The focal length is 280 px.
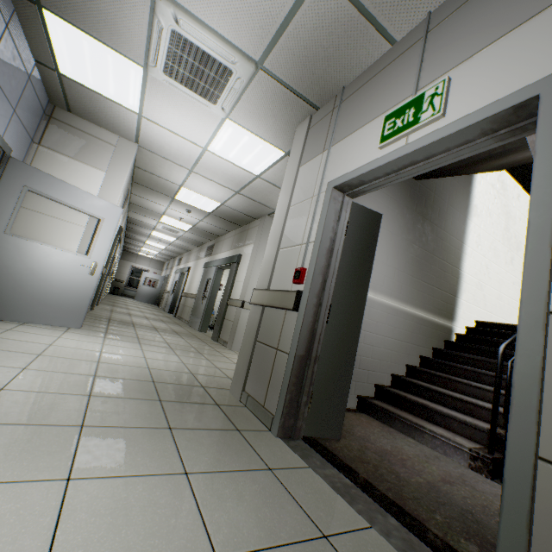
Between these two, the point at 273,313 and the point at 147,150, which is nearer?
the point at 273,313

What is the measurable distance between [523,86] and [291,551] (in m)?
2.29

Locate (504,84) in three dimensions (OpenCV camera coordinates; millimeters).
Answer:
(1167, -982, 1412)

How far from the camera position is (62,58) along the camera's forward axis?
334 centimetres

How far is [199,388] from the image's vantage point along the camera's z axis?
9.32 feet

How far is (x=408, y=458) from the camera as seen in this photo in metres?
2.33

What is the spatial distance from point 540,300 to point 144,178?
23.2ft

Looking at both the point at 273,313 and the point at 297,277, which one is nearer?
the point at 297,277

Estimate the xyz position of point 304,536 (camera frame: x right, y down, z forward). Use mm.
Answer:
(119, 1100, 1167)

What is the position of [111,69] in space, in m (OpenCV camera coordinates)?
(-1.98, -2.49, 3.32)

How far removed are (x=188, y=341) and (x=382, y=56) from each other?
5.66m

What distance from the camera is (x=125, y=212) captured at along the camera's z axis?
8398 mm

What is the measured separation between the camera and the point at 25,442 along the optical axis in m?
1.33

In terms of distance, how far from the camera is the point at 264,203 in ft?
19.9

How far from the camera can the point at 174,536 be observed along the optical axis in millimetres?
1012

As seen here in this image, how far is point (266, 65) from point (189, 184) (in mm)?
3728

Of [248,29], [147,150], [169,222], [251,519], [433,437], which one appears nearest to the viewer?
[251,519]

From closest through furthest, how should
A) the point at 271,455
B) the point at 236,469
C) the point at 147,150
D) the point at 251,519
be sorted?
1. the point at 251,519
2. the point at 236,469
3. the point at 271,455
4. the point at 147,150

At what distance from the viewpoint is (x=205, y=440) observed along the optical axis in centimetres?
179

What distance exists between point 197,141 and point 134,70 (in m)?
1.24

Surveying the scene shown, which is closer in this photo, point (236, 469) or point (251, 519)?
point (251, 519)

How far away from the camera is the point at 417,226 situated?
4.35 meters

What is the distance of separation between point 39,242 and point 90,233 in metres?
0.83
